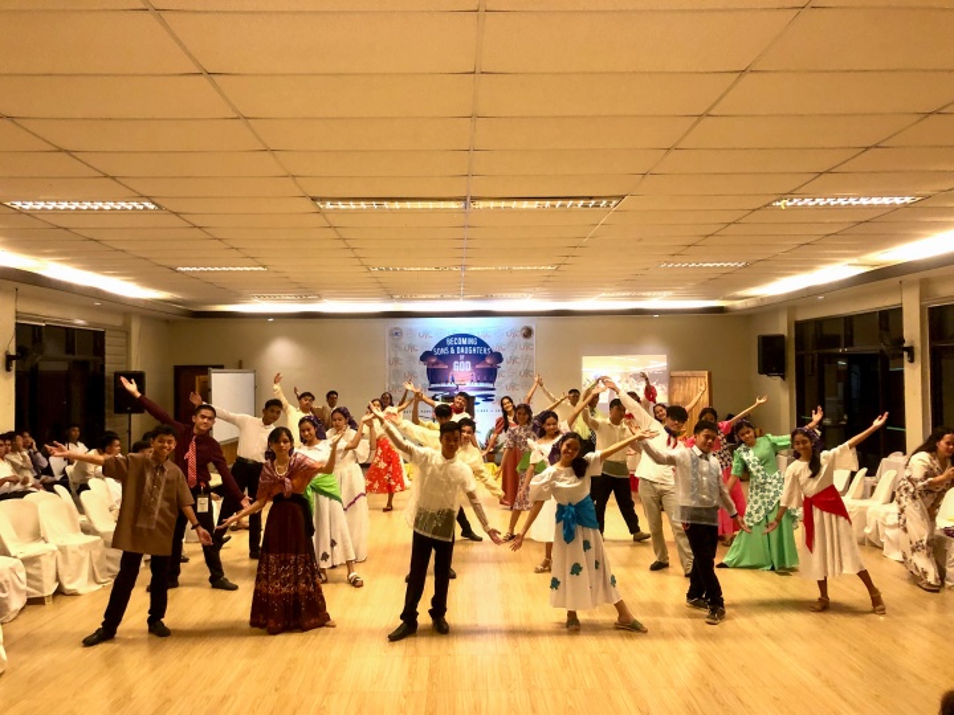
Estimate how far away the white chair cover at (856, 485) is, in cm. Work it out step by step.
Edges: (866, 468), (850, 498)
Physical size ~ 38.2 cm
Size in pixels = sqrt((866 - 850)**2 + (498 - 468)**2) = 34 px
Focal length ~ 790 px
Distance from the camera = focal length * physical size / size in pixels = 790 * 38.2 / 34 = 887.6 cm
